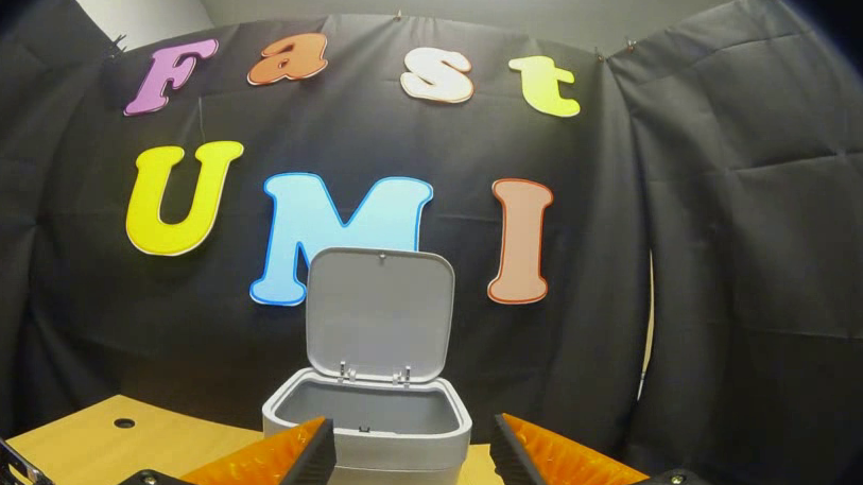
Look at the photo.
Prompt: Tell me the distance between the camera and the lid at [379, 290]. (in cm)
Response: 44.8 cm

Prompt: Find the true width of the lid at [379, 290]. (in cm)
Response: 19.9 cm

